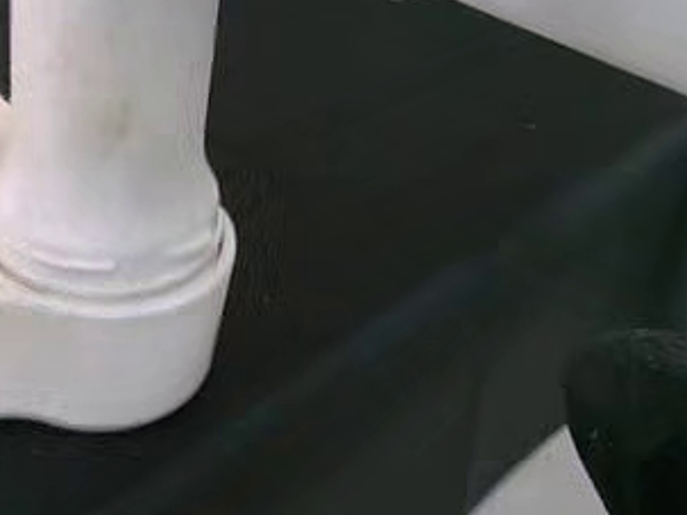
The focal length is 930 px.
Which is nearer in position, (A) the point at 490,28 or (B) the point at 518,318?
(B) the point at 518,318

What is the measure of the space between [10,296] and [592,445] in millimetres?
112

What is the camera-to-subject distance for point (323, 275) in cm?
26.7

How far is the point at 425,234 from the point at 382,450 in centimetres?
7.1

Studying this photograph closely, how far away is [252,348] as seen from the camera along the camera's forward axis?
9.27 inches

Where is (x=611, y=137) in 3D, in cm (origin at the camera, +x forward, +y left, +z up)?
(38.8, -10.6, 4.8)

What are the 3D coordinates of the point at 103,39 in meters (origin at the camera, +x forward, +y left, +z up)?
(0.159, 0.042, 0.038)

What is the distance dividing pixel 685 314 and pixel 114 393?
32.9cm

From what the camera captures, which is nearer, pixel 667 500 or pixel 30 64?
pixel 667 500

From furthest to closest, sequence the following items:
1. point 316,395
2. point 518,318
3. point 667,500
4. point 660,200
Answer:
point 660,200 > point 518,318 > point 316,395 > point 667,500

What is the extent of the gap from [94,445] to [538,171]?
21.2cm

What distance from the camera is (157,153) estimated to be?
0.564ft

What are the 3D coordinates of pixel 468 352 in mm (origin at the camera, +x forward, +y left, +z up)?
(298, -39, -30)

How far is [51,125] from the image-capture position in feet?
0.55

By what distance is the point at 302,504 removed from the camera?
24.4cm

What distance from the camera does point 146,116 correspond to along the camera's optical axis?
6.58 inches

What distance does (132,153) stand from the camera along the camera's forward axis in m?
0.17

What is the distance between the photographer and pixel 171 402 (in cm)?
20.2

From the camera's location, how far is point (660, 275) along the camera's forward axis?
425mm

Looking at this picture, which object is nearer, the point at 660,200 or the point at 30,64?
the point at 30,64

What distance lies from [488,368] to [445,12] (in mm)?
219

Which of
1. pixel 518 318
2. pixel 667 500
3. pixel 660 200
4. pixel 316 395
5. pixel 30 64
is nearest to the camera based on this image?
pixel 667 500

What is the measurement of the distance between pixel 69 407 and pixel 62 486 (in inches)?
0.65
